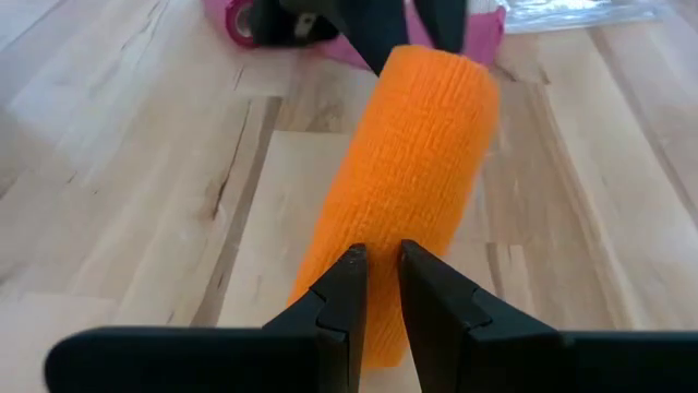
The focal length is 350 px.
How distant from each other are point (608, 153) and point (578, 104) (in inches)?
1.70

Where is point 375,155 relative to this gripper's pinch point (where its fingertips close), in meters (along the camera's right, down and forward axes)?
(-0.002, -0.034, 0.007)

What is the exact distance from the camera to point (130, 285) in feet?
0.515

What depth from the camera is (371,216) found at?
0.113m

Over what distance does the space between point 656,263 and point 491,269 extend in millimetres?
78

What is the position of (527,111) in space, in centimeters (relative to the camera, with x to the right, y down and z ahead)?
(11.1, -5.5, 22.2)

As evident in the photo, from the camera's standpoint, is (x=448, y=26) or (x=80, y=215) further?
(x=80, y=215)

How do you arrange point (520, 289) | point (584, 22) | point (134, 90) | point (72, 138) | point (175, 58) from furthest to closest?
1. point (584, 22)
2. point (175, 58)
3. point (134, 90)
4. point (72, 138)
5. point (520, 289)

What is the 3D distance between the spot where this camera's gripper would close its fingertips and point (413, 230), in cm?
1.4

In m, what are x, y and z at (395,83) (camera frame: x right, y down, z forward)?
(0.015, -0.040, 0.121)

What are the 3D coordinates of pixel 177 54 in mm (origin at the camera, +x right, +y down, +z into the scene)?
(-129, -107, 259)

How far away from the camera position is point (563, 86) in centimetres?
23.6

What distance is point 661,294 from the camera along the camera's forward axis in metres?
0.154

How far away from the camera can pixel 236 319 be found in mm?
149

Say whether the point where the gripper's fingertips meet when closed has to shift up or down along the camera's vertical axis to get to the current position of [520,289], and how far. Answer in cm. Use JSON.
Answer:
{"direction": "down", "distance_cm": 2.1}

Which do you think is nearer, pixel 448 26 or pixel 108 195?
pixel 448 26

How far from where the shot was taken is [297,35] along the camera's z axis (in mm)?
228

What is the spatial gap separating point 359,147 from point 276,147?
0.095 meters

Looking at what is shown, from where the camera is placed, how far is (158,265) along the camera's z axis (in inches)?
6.40

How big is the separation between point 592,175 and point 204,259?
207 millimetres

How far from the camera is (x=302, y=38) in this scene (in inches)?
9.04

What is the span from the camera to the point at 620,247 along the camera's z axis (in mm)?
167

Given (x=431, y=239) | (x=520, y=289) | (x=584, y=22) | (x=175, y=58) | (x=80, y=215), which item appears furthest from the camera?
(x=584, y=22)

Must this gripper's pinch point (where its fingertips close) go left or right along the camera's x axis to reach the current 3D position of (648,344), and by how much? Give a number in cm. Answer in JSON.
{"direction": "right", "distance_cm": 1.9}

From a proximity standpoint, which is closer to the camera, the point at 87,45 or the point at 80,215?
the point at 80,215

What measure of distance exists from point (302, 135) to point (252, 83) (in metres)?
0.062

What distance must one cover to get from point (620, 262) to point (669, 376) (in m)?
0.158
